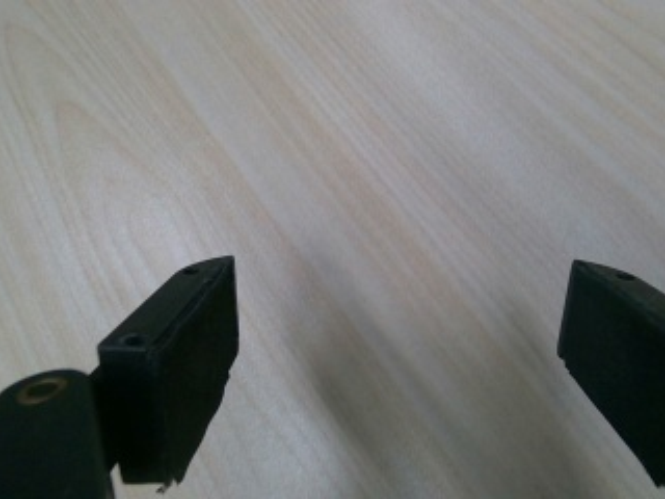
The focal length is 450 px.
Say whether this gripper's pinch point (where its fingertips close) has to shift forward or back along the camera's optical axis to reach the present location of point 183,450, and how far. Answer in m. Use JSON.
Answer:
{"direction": "back", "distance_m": 0.040}

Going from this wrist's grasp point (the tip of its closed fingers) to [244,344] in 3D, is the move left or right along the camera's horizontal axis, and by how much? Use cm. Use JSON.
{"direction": "left", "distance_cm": 3.9}

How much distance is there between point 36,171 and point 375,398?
134mm

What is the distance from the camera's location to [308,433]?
121mm

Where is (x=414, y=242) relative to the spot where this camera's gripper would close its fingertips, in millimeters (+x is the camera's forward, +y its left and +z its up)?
(14, -9, 8)

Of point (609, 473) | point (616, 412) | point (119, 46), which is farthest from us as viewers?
point (119, 46)

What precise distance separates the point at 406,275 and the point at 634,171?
0.07m

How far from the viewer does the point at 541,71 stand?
0.13m

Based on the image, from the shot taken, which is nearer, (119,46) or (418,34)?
(418,34)

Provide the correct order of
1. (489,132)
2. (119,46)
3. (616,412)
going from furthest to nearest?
(119,46)
(489,132)
(616,412)

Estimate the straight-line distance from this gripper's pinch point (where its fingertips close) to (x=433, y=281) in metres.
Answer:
0.02

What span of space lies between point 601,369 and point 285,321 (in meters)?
0.08

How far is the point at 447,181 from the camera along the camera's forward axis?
0.418ft

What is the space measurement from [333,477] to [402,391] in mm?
28

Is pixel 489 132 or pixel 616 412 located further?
pixel 489 132

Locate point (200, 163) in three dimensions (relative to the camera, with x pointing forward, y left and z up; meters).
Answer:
(0.145, 0.041, 0.027)

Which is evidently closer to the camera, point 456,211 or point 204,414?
point 204,414

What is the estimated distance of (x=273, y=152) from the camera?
140mm

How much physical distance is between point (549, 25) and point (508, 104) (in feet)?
0.09

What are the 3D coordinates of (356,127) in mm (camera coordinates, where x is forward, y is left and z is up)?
(136, -7, 37)

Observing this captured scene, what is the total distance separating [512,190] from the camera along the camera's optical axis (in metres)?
0.12

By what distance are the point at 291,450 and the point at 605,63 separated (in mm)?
139

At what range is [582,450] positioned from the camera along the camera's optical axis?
10.7 centimetres

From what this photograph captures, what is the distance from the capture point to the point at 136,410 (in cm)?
6.5

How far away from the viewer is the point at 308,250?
0.13m

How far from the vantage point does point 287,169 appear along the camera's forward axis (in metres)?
0.14

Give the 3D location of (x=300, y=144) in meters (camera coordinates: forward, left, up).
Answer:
(0.139, 0.010, 0.032)
